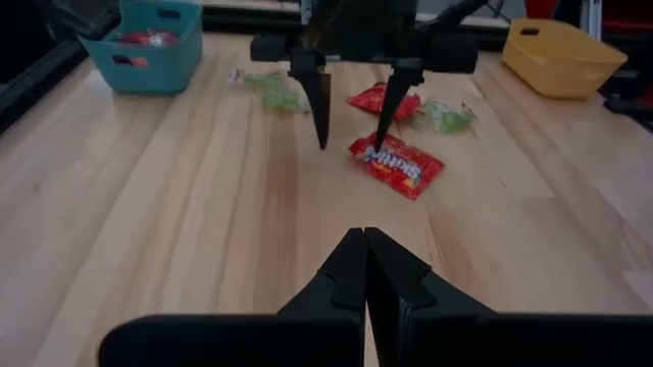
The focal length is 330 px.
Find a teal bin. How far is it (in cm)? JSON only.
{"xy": [141, 69], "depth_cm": 34.6}
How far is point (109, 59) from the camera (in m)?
0.34
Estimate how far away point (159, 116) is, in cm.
34.7
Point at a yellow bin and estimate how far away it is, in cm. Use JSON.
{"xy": [565, 62], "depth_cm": 42.0}
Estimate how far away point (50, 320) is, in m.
0.19
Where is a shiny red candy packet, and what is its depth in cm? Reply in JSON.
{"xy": [368, 101], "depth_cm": 38.8}
